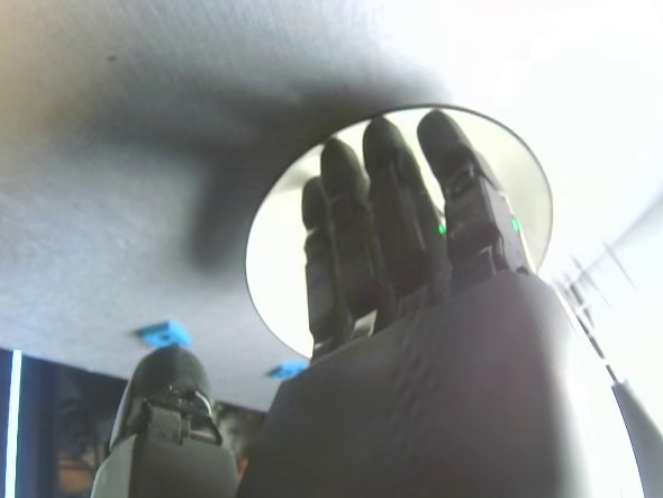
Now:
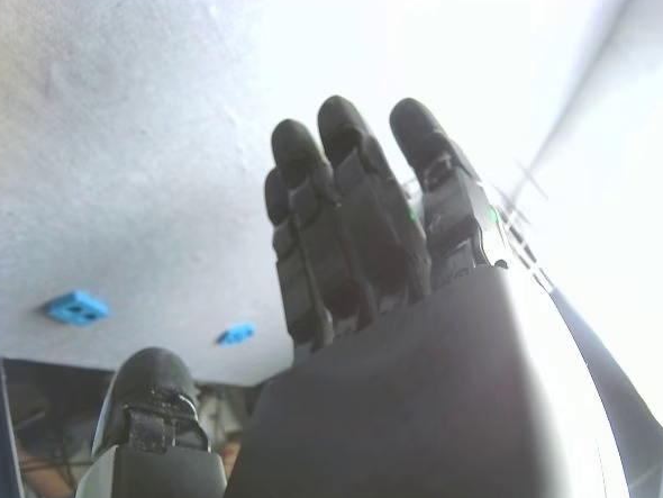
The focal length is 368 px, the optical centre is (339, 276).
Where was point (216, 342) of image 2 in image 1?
[268, 374]
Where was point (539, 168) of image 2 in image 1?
[621, 251]
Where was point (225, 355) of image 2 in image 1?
[272, 385]
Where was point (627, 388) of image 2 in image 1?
out of view
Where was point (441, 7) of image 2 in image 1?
[577, 110]
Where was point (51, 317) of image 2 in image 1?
[141, 341]
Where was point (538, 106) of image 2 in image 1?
[635, 196]
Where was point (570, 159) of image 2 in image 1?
[657, 248]
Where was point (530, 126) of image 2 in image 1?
[622, 212]
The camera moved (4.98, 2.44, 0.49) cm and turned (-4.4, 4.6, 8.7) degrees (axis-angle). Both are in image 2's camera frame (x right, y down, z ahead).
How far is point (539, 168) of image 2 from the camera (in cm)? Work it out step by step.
Match in image 1: (621, 251)
Lens distortion: small
Without the rotation = (621, 251) rotated by (4.4, -4.6, -8.7) degrees = (571, 186)
Disparity in x = 571 - 539 = 32 px
Pixels from centre = 571 - 339 = 232 px
Depth = (focal length × move right - pixels from centre × move ahead) / disparity = (368 × 4.98 - 232 × 0.49) / 32 = (1832.64 - 113.68) / 32 = 1718.96 / 32 = 53.7 cm
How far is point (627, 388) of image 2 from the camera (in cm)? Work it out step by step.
Match in image 1: out of view, so can't triangulate
Depth ≈ 59.3 cm
